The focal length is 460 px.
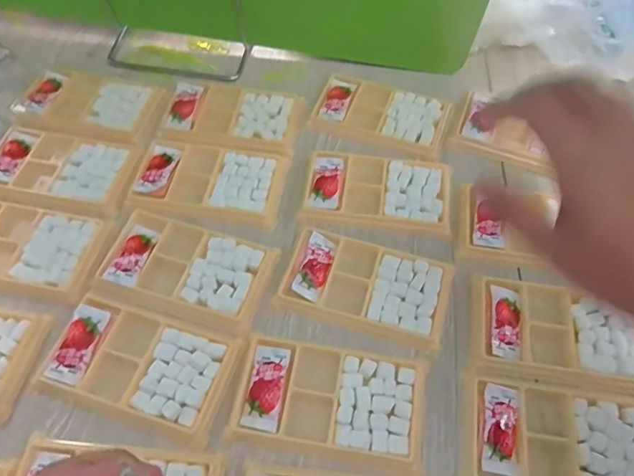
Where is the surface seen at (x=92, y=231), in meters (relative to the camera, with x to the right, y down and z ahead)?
(-0.195, -0.006, 0.406)

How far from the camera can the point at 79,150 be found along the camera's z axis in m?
0.444

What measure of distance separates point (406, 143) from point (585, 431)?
0.285 m

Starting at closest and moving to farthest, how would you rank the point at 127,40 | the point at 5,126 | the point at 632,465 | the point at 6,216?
the point at 632,465 → the point at 6,216 → the point at 5,126 → the point at 127,40

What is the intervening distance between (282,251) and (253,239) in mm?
30

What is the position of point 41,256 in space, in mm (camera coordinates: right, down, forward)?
(-230, 16, 394)

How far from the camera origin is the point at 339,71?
499 millimetres

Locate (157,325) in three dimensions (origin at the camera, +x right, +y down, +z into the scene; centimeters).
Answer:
(-12.3, 6.7, 36.0)

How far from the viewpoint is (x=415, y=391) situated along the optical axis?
0.331 metres

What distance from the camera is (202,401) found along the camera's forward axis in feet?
1.089

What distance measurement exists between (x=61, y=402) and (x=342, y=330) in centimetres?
21.6

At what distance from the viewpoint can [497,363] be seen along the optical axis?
0.337 metres

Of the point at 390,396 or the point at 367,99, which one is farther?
the point at 367,99

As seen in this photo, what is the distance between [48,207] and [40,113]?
118 millimetres

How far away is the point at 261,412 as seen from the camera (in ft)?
1.077

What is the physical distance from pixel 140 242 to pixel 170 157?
9.7 centimetres

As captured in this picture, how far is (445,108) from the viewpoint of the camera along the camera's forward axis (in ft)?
1.516

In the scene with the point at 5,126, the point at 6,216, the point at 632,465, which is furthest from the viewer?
the point at 5,126

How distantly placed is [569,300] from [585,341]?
3.4 cm

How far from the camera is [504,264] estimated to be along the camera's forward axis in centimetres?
37.9

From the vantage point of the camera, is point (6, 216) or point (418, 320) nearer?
point (418, 320)

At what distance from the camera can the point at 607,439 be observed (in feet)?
1.013
